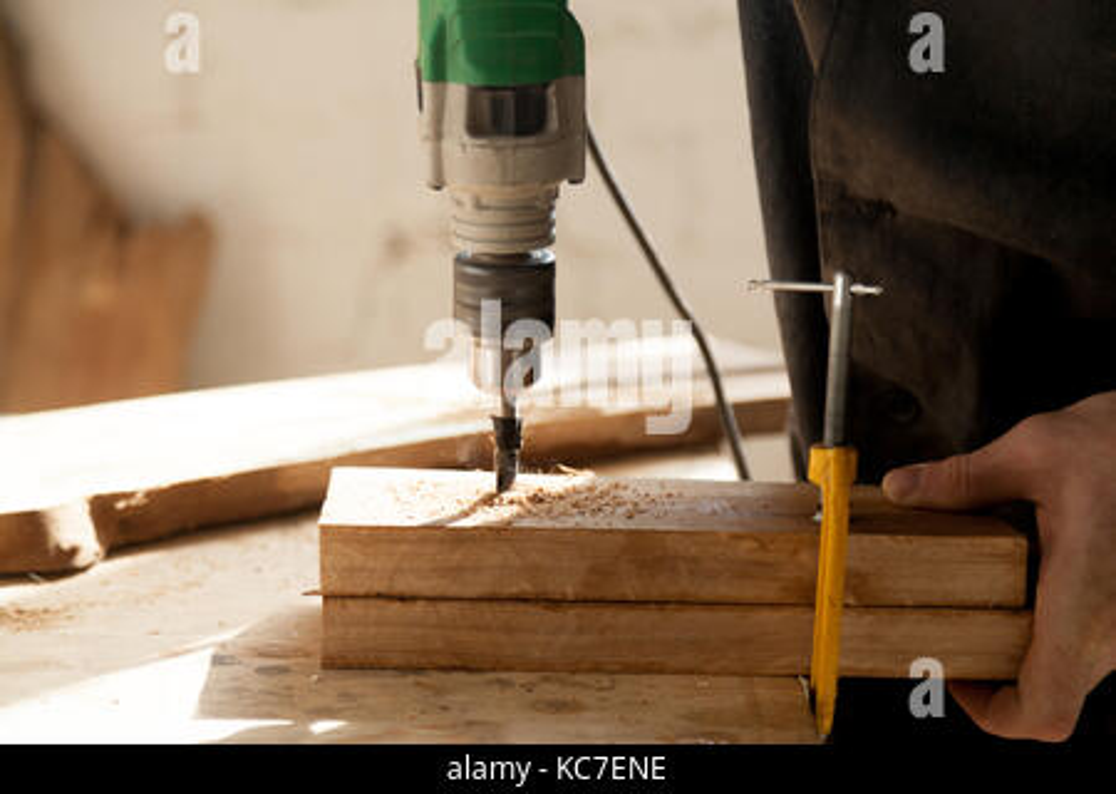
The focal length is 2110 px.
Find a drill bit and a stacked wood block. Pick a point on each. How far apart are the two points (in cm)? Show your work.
Drill bit: pixel (507, 445), depth ≈ 124.1 cm
Stacked wood block: pixel (653, 579), depth ≈ 119.0 cm
Difference across the image ≈ 11.2 cm
Depth difference = 124.1 - 119.0 = 5.1 cm
Straight-line distance = √(difference across the image² + depth difference²) = √(11.2² + 5.1²) = 12.3 cm
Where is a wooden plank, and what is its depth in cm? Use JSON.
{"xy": [660, 636], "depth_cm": 120.0}
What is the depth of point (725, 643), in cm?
120.3
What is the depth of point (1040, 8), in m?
1.155
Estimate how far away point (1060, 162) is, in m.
1.179
